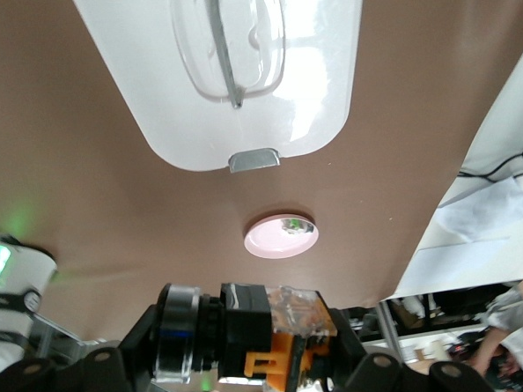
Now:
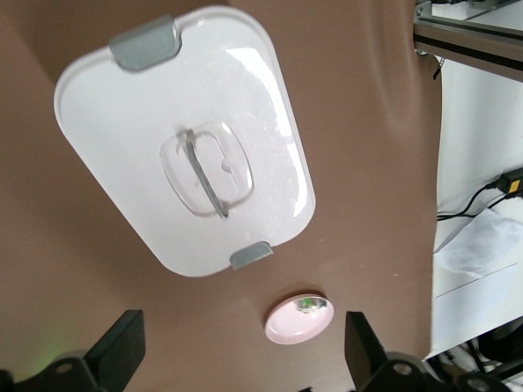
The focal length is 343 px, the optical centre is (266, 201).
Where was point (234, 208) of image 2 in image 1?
[251, 99]
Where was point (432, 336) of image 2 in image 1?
[400, 282]
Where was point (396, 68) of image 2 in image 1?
out of view
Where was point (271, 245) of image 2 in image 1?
[280, 155]
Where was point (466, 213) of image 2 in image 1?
[489, 177]
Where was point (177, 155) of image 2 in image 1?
[194, 2]
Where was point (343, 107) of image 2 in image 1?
[414, 8]
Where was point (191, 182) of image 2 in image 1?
[204, 49]
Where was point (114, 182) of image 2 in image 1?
[100, 18]
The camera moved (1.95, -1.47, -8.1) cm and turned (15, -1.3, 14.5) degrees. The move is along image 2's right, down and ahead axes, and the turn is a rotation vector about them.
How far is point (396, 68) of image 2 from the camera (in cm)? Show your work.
In image 1: out of view, so can't triangulate
Depth by eye ~ 57.8 cm
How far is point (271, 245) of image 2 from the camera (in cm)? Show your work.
In image 1: (280, 155)
Lens distortion: small
Without the rotation = (280, 155) rotated by (-15, 1.3, -14.5) degrees = (287, 241)
Disparity in x = 287 - 271 = 16 px
Pixels from centre = 287 - 266 = 21 px
Depth = (focal length * move right - pixels from centre * move ahead) / disparity = (343 * 1.95 - 21 * (-8.1)) / 16 = (668.85 - (-170.1)) / 16 = 838.95 / 16 = 52.4 cm
